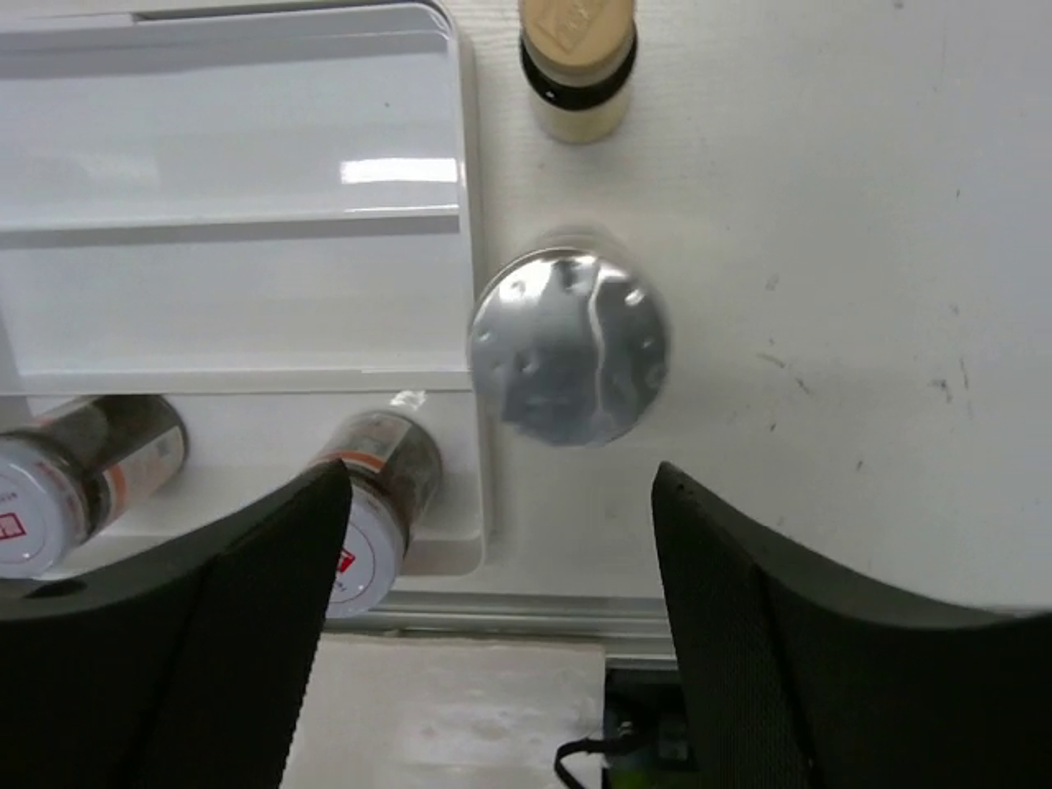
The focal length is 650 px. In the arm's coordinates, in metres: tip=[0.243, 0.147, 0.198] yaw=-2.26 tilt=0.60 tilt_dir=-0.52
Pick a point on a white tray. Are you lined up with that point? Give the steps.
White tray: pixel (235, 212)
Spot straight below the gripper: (519, 424)
Gap right in the picture ≈ -0.159 m
Gap up in the picture ≈ 0.057 m
Picture right, in the arm's axes = (cos(yaw), sin(yaw)) = (cos(-2.26), sin(-2.26)) = (-0.636, -0.772)
Picture up, in the arm's axes = (-sin(yaw), cos(yaw)) = (0.772, -0.636)
Move = gap right × picture right + gap up × picture up = -0.159 × (-0.636, -0.772) + 0.057 × (0.772, -0.636) = (0.145, 0.086) m
Goal = tip + move = (0.243, 0.147) + (0.145, 0.086) = (0.388, 0.233) m
Length of the move = √(0.145² + 0.086²) = 0.169 m
Lined up (within 0.02 m)? 0.169 ≥ 0.02, so no
